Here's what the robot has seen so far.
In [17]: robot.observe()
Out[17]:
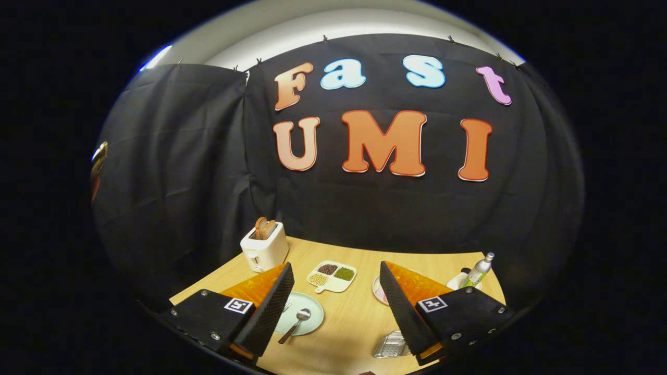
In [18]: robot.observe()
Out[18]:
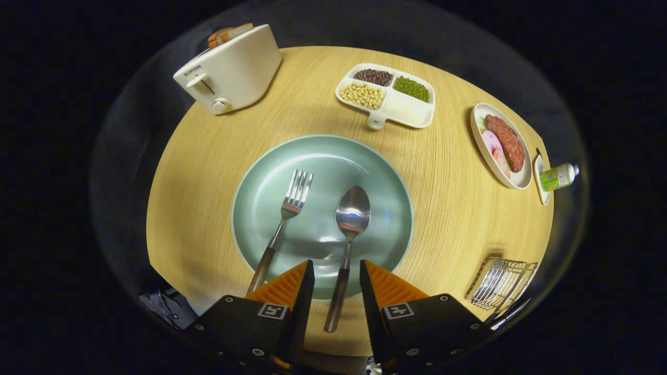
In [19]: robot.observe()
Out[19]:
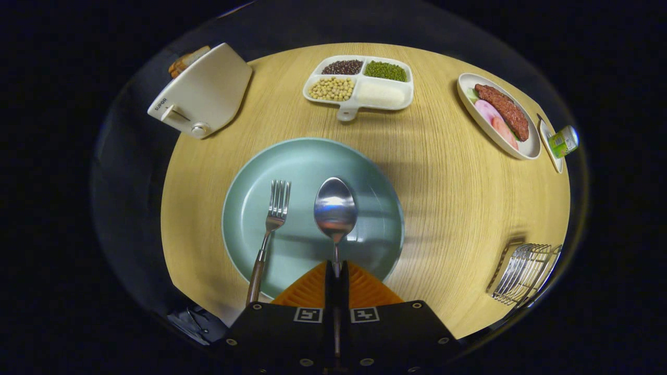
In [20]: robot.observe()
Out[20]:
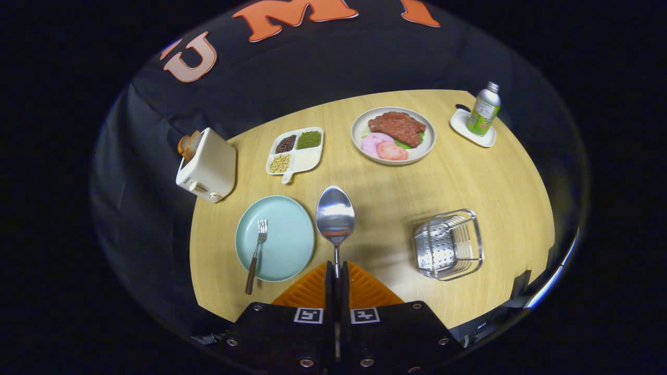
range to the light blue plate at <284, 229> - 35.0 centimeters
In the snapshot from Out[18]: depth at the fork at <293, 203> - 19.9 centimeters
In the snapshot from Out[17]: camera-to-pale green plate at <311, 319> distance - 36.1 centimeters
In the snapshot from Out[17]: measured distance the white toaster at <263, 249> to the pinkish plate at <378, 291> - 42.2 centimeters
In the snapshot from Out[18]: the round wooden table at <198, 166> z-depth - 22.4 centimeters
